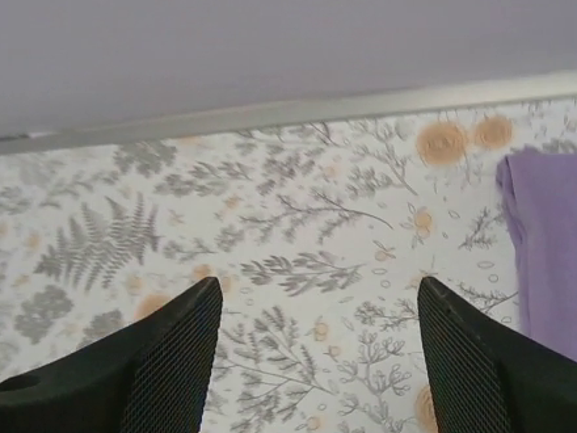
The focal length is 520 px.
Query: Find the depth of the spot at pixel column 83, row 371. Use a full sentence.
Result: The spot at pixel column 83, row 371 lies at roughly 8.3 cm from the camera.
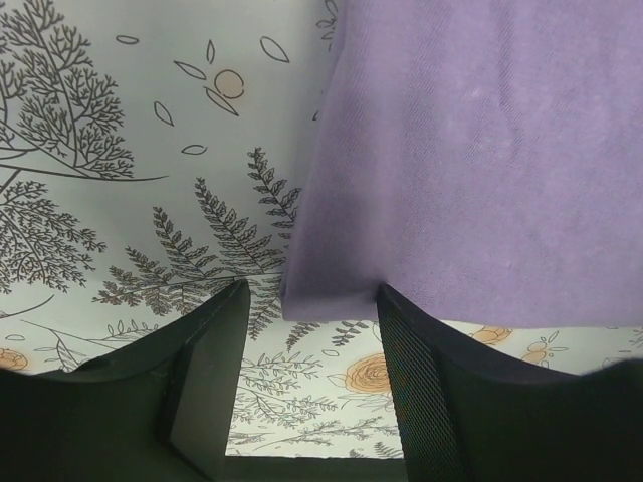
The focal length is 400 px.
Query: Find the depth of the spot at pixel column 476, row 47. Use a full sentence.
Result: The spot at pixel column 476, row 47 lies at roughly 9.3 cm from the camera.
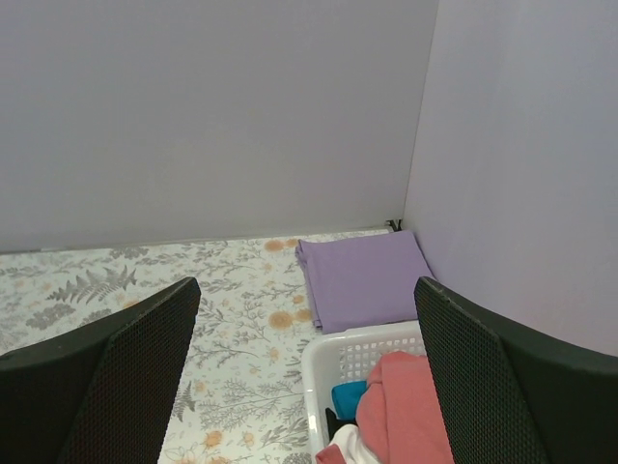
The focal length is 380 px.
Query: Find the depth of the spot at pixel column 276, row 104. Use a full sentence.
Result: The spot at pixel column 276, row 104 lies at roughly 68.8 cm from the camera.
